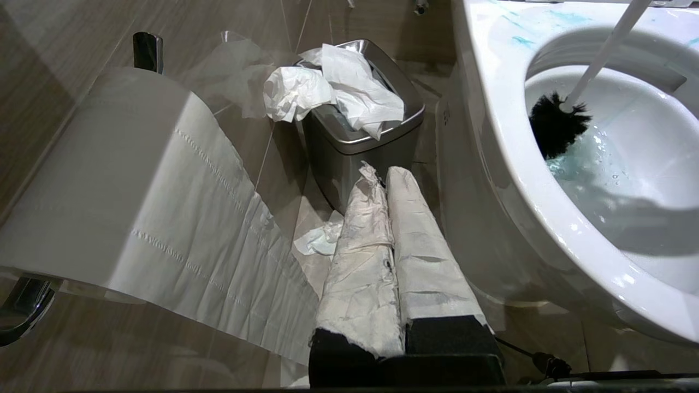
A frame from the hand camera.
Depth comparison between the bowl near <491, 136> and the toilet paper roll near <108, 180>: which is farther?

the bowl

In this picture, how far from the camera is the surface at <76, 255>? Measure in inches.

about 5.3 in

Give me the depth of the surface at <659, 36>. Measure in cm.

about 49.8 cm

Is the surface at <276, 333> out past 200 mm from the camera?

yes

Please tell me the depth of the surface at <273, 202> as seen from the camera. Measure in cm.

about 65.8 cm

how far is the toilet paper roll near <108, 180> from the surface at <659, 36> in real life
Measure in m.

about 0.683 m

